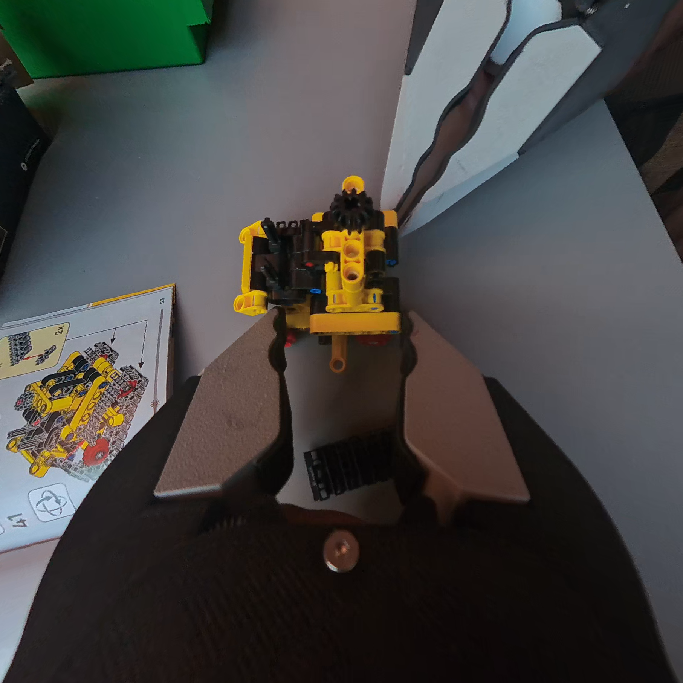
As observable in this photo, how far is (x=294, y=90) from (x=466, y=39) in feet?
0.492

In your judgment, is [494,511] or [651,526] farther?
[651,526]

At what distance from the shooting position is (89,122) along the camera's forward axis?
0.737ft

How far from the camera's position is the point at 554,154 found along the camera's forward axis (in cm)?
19.3

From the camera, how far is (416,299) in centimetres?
16.9

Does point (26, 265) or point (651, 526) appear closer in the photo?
point (651, 526)

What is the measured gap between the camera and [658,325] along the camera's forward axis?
0.156 metres

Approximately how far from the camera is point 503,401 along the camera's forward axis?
0.272 feet

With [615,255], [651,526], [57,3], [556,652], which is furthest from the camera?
[57,3]

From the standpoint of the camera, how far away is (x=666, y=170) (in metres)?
0.948

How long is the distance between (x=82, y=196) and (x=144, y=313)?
10.9cm

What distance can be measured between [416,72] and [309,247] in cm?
8.8

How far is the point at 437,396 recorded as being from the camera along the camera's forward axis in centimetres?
8.5

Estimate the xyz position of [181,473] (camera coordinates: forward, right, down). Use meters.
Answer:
(0.066, -0.034, 0.028)

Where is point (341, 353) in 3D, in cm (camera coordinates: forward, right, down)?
(13.9, 0.0, 0.5)

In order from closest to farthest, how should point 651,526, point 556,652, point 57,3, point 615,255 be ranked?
point 556,652
point 651,526
point 615,255
point 57,3

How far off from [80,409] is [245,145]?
189 mm

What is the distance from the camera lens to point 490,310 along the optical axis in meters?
0.164

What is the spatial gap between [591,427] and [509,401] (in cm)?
9.9

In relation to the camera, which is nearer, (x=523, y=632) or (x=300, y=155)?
(x=523, y=632)

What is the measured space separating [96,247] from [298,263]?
0.502 ft

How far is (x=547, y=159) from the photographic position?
0.629 ft

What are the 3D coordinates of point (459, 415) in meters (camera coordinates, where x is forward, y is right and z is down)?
(0.079, 0.031, 0.019)
